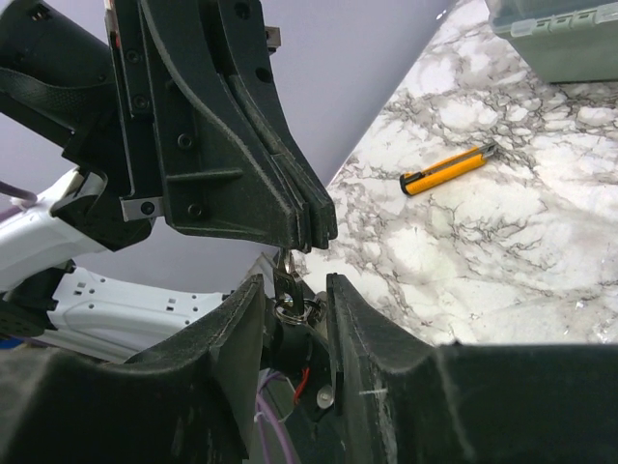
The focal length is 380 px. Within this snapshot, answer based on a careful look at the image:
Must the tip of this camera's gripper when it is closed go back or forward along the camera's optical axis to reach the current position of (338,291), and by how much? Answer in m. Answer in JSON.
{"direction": "back", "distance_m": 0.026}

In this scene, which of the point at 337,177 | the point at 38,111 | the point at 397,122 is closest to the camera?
the point at 38,111

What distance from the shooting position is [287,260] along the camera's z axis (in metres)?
0.135

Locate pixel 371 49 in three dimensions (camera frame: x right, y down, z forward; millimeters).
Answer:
(117, -364, 741)

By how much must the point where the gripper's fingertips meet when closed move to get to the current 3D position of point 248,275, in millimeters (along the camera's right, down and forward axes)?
(-128, 65, 649)

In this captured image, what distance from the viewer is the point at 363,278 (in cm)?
54.7

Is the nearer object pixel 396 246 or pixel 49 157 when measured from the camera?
pixel 396 246

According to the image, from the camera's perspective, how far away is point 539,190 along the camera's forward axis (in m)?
0.410

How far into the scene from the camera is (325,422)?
0.468m

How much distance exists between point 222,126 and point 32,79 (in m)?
0.143

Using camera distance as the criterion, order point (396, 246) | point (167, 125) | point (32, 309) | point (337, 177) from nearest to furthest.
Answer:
point (167, 125), point (32, 309), point (396, 246), point (337, 177)

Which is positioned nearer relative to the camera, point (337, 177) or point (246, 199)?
point (246, 199)

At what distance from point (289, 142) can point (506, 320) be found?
33.2cm

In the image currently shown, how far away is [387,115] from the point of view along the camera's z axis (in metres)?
0.704

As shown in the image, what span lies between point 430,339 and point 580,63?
1.113 feet

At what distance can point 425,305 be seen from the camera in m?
0.448

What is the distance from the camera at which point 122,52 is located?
0.499 ft

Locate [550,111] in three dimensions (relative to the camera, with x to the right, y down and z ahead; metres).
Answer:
(0.285, -0.147, 0.446)

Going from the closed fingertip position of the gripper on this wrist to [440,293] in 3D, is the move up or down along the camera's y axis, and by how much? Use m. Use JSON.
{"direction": "down", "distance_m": 0.049}

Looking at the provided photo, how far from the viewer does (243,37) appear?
0.157m

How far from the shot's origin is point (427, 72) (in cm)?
68.0

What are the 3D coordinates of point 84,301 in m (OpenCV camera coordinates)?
(-0.256, 0.074, 0.421)

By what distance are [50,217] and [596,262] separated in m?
0.465

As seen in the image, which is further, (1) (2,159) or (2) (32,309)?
(1) (2,159)

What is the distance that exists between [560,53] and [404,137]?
262 millimetres

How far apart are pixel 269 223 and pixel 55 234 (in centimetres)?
27.0

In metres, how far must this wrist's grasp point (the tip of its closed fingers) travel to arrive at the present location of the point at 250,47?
0.100
